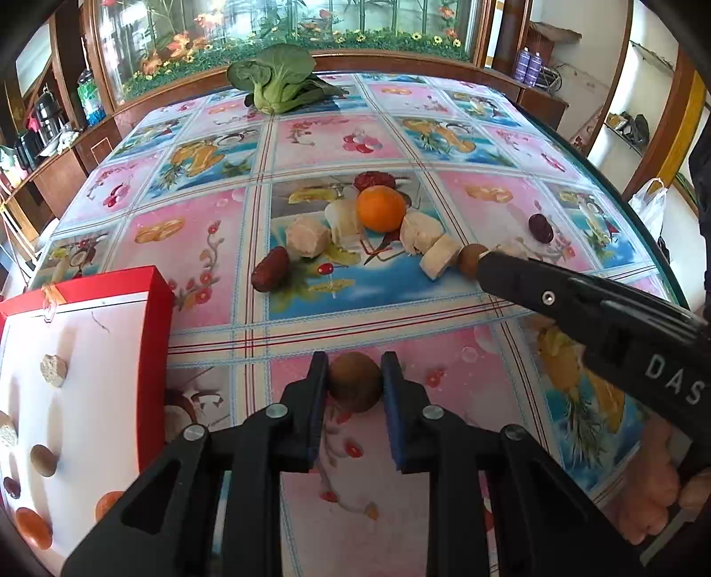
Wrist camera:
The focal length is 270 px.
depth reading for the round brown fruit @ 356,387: 10.3 centimetres
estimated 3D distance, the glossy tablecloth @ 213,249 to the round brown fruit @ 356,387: 13.4 centimetres
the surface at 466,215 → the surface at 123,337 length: 25.5 centimetres
